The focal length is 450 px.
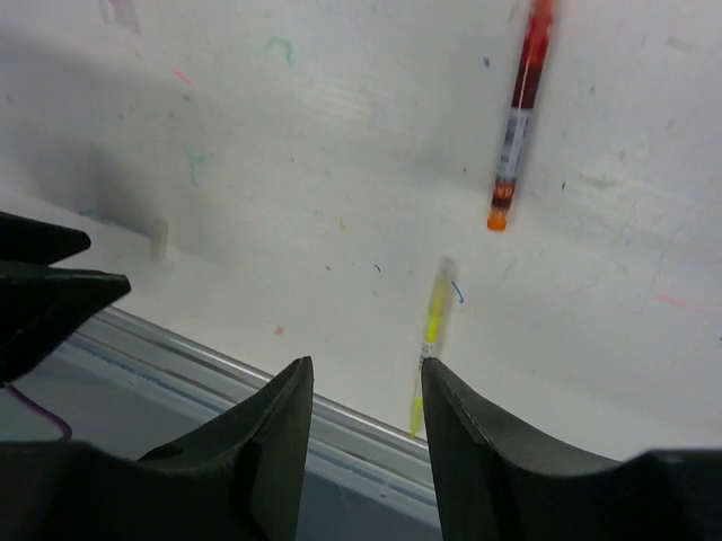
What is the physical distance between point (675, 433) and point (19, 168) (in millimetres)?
461

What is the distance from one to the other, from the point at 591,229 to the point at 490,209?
0.05 metres

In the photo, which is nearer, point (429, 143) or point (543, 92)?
point (543, 92)

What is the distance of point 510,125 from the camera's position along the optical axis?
7.58 inches

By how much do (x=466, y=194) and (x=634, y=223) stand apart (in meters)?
0.08

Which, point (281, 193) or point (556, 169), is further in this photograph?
point (281, 193)

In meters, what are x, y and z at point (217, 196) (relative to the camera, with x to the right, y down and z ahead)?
(-0.093, -0.049, 0.269)

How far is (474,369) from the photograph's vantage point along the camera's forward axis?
0.28 metres

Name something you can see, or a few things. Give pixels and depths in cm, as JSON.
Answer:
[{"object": "red pen", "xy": [517, 123], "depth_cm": 19.1}, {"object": "yellow pen", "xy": [432, 327], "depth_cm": 27.0}]

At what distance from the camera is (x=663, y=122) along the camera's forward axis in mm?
181

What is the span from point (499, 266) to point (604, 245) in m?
0.05

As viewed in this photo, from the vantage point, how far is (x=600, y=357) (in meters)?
0.25

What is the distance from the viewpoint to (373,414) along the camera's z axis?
1.076ft

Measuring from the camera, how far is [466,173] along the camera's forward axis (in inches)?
8.52

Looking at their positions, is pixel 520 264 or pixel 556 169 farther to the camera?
pixel 520 264

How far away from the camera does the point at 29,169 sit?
1.005ft

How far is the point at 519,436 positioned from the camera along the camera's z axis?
3.21 inches

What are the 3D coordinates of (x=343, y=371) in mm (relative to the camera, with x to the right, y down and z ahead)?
(-19, 66, 314)
